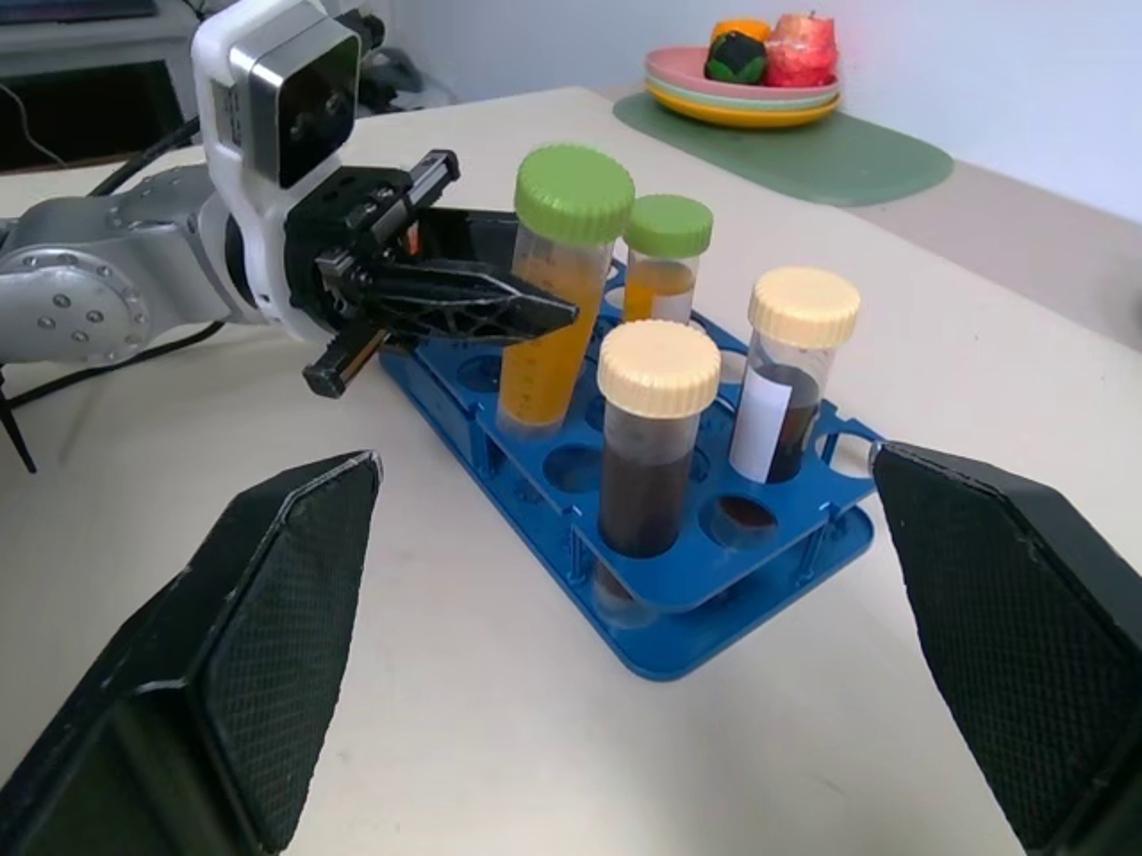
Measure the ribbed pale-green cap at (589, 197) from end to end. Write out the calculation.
Actual span ≈ 3.6 cm
Opposite edges: (518, 181), (631, 207)
Span in the image = √((631 − 518)² + (207 − 181)²) = 116 px
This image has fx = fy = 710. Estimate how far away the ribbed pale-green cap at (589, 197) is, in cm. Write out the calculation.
Distance from the camera = focal length × actual span / span in the image = 710 × 3.6 / 116 = 22.0 cm
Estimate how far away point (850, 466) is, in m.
0.33
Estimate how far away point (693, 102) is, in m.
0.67
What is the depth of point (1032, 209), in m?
0.58
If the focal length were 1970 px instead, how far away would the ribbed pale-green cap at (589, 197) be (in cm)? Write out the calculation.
Distance from the camera = focal length × actual span / span in the image = 1970 × 3.6 / 116 = 61.1 cm
